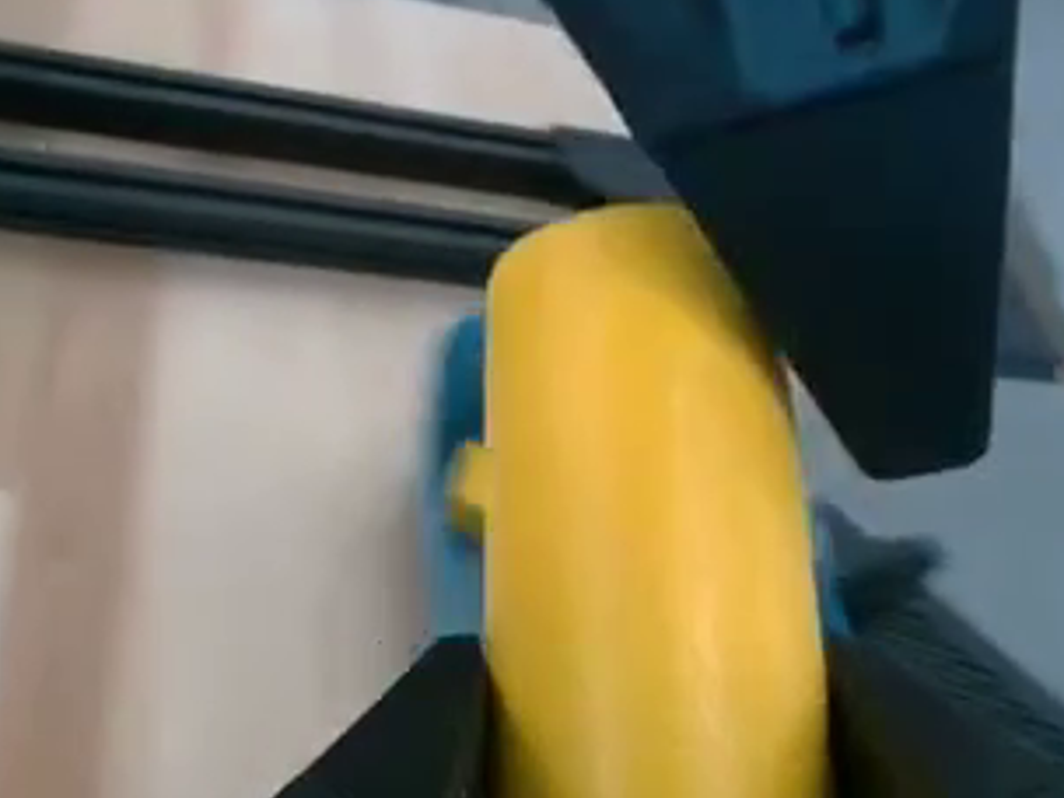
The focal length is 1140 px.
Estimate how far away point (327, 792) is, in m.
0.072
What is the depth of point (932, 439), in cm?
10.5
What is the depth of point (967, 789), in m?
0.073
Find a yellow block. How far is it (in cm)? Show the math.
Location: (628, 484)
Edges: (489, 575), (810, 544)
Apparent span = sqrt((810 - 489)**2 + (575 - 544)**2) = 322 px
Real span ~ 2.9 cm
Distance = focal length * real span / apparent span = 1140 * 2.9 / 322 = 10.3 cm
